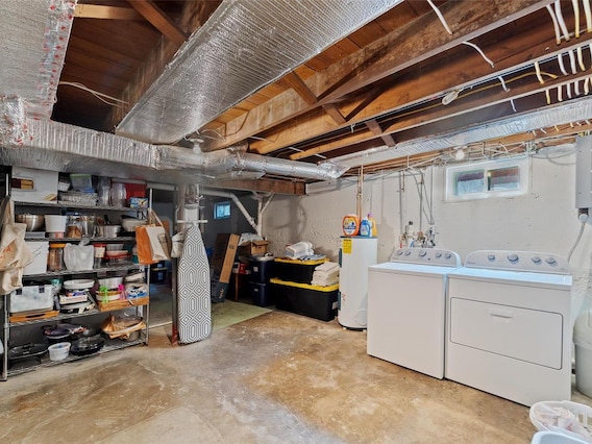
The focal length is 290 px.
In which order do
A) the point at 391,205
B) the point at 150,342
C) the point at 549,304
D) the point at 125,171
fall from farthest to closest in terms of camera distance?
the point at 391,205 > the point at 150,342 > the point at 125,171 > the point at 549,304

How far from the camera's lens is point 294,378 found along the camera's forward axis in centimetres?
254

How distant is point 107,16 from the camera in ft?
4.05

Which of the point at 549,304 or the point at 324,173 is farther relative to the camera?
the point at 324,173

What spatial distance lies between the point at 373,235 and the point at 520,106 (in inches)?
83.1

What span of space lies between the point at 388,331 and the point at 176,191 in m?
3.02

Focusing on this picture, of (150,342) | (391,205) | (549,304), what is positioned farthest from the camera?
(391,205)

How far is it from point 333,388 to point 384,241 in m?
2.36

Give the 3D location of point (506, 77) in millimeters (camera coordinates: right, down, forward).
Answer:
(1285, -887, 1827)

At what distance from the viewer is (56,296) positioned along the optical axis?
2727 mm

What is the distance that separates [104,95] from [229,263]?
3.38 meters

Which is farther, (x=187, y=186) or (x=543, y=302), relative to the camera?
(x=187, y=186)

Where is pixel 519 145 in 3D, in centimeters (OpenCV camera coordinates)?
(230, -79, 308)

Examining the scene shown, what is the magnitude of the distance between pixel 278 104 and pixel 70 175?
2323mm

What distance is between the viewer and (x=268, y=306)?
4847 mm

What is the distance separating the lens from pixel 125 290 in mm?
3113

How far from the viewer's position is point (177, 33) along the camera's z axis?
49.9 inches

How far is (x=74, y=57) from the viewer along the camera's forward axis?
5.56 feet

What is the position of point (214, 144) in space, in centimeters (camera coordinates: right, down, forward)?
(-86, -81, 296)

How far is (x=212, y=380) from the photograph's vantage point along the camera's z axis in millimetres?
2458

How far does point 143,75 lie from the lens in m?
1.74

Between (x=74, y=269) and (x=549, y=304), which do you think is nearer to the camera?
(x=549, y=304)

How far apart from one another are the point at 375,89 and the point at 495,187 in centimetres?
223
